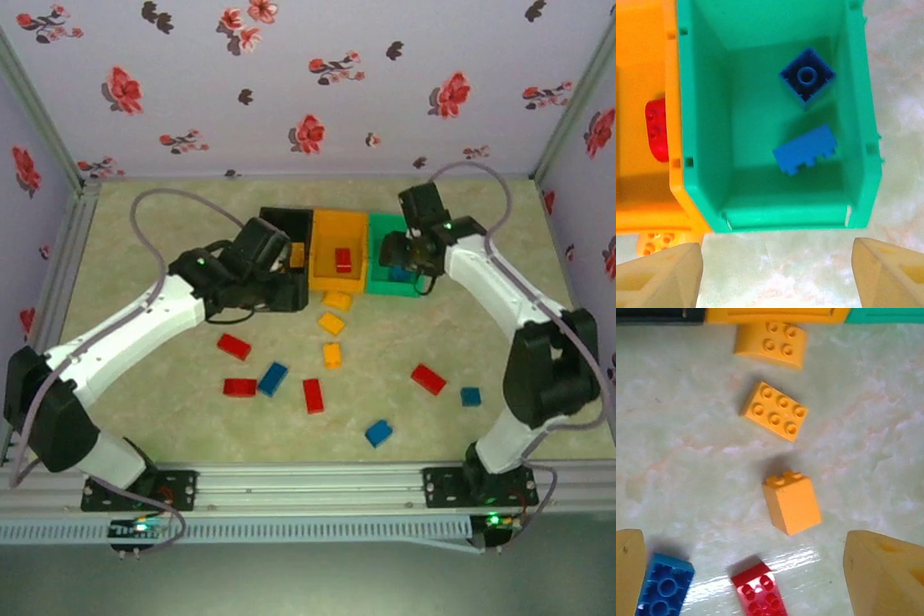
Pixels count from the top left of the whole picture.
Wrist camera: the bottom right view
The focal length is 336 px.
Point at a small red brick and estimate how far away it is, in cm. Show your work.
Location: (762, 597)
Edges: (742, 605), (779, 590)
Apparent size = √((779 − 742)² + (605 − 590)²) = 40 px
Actual size ≈ 3.2 cm
Distance from the camera = focal length × actual size ÷ apparent size = 336 × 3.2 ÷ 40 = 26.9 cm
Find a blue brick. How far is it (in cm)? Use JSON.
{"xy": [664, 588], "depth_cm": 24.6}
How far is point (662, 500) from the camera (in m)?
0.265
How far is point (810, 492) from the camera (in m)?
0.268
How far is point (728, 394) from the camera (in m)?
0.285
